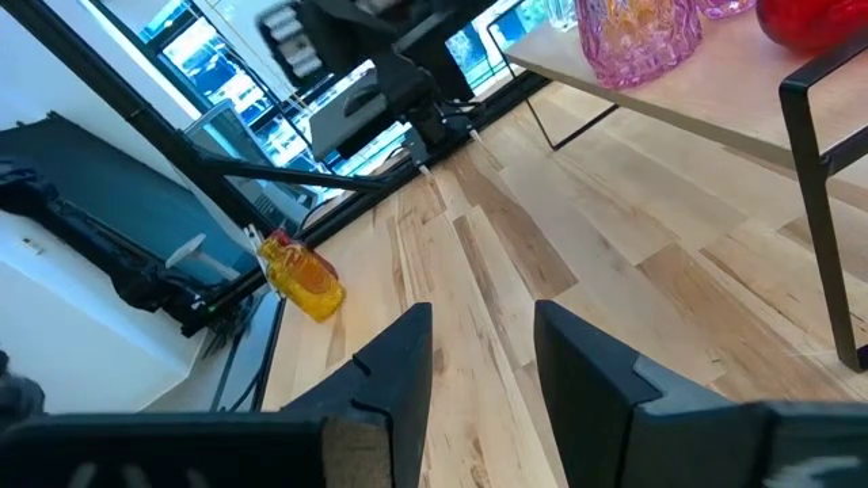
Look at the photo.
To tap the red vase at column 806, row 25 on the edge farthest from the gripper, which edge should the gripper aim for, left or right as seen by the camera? Right.
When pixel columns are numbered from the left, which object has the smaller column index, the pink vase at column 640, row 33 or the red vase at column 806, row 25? The pink vase.
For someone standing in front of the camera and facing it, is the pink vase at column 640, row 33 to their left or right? Left.
